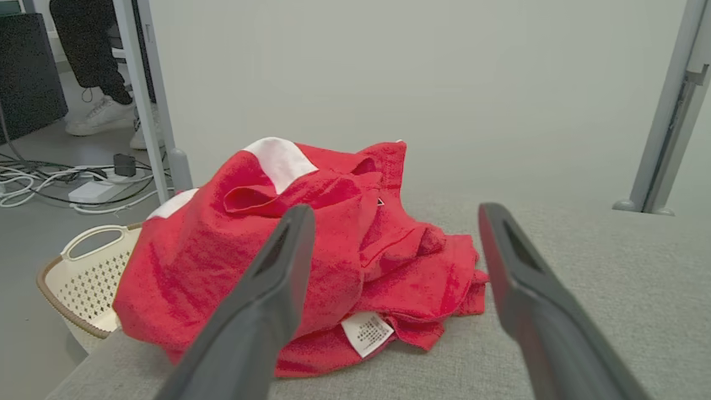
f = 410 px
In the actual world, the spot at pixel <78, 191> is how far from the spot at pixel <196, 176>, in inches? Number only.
22.0
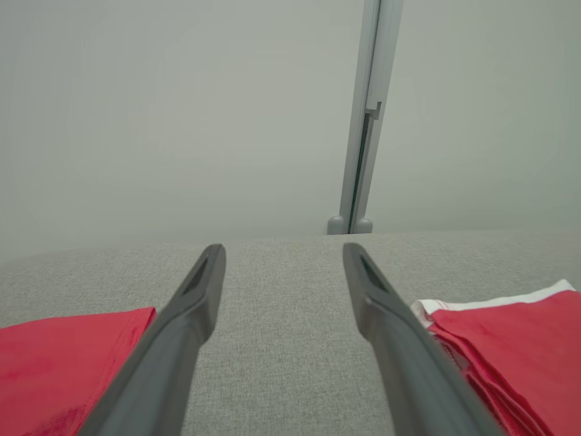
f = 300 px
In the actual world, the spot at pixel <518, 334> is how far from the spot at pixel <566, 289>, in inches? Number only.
3.0
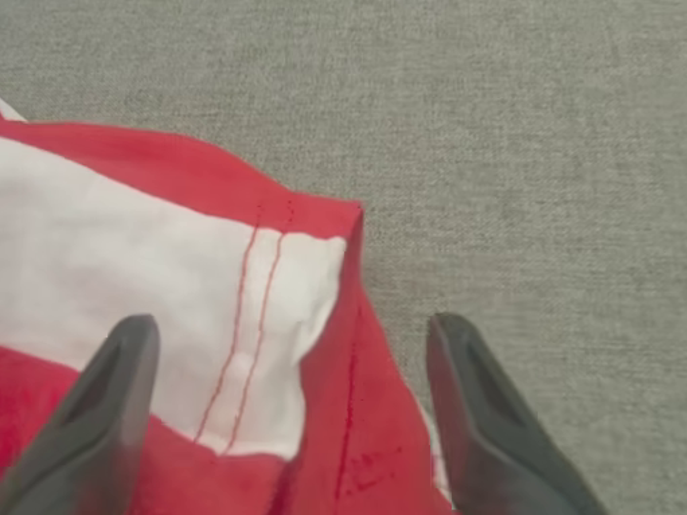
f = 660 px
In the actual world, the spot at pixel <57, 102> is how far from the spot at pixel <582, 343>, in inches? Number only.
6.2
